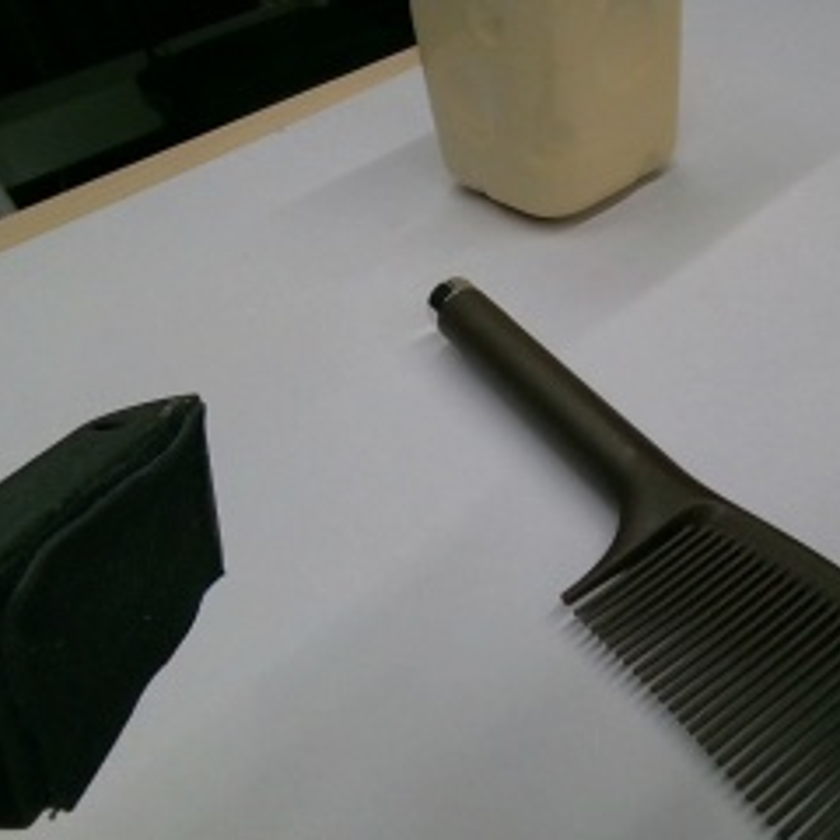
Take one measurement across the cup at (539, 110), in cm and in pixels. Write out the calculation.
Actual span ≈ 9.8 cm
Opposite edges: (432, 110), (677, 110)
Apparent span = 677 - 432 = 245 px
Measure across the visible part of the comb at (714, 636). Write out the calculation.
Actual span ≈ 4.7 cm
Opposite edges: (660, 704), (791, 540)
Apparent span = sqrt((791 - 660)^2 + (704 - 540)^2) = 210 px
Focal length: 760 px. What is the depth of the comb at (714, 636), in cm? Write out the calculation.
Distance = focal length * actual span / apparent span = 760 * 4.7 / 210 = 17.0 cm
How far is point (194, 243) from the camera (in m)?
0.329
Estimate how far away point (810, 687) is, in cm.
15.0
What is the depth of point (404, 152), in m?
0.375
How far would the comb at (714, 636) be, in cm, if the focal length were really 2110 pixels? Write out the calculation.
Distance = focal length * actual span / apparent span = 2110 * 4.7 / 210 = 47.2 cm
